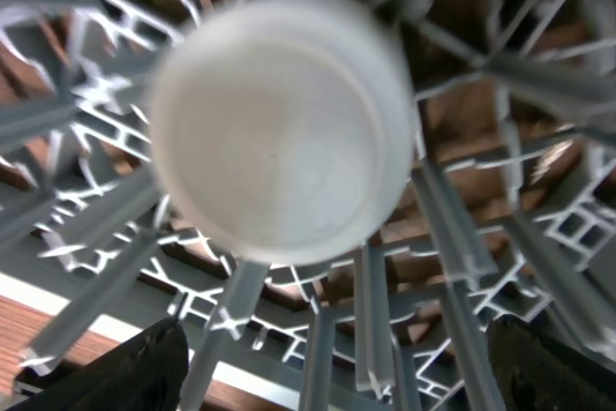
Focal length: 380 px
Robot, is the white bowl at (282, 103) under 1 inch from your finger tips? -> Nope.
